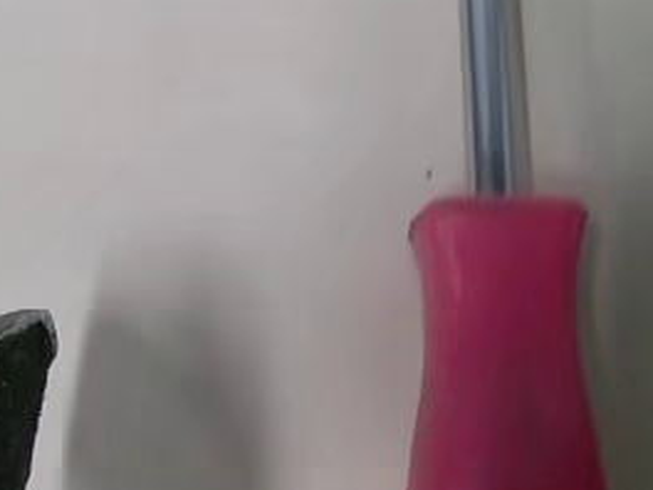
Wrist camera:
> What depth would a depth sensor at the camera report for the surface at (424, 488)?
About 97 millimetres.
> Estimate, in the real 3D scene, the distance from the surface at (424, 488) to the surface at (87, 171).
About 51 millimetres.
> What distance separates the surface at (218, 134) from the surface at (332, 397)?
About 32 millimetres.
> How far off is the surface at (486, 394) from whoever took this picture?
About 95 millimetres.
> Please tell me the depth of the surface at (218, 134) as seen from the camera.
About 112 millimetres.
> Depth of the surface at (332, 397) from the viewer?
About 107 millimetres.
